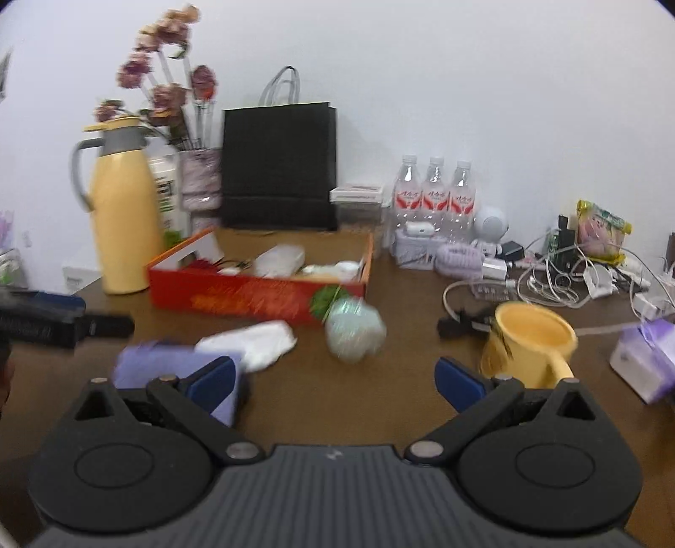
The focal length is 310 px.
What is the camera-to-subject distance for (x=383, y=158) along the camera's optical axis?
67.2 centimetres

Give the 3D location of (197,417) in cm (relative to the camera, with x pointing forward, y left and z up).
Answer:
(6.6, 3.4, -3.2)

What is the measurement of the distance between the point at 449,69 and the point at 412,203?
1.106ft

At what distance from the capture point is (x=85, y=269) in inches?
38.18

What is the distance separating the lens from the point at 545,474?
0.136 ft

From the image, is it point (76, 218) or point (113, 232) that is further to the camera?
point (76, 218)

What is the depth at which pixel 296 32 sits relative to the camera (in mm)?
569

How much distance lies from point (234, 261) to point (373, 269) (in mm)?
284

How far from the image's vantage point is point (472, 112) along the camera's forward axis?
0.589 m

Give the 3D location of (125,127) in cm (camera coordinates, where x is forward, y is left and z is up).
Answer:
(39.6, 36.4, 26.6)

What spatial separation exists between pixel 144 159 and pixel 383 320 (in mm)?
486

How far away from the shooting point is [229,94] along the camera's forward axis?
65.5 cm

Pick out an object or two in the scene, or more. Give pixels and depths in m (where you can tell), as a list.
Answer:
- ball (354, 332): 0.325 m
- mug (527, 342)

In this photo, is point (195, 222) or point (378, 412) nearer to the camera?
point (378, 412)

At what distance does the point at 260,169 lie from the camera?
621 mm

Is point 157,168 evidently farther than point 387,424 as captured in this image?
Yes

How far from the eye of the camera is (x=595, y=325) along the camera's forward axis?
0.407 m

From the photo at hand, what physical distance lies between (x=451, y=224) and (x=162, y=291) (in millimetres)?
583
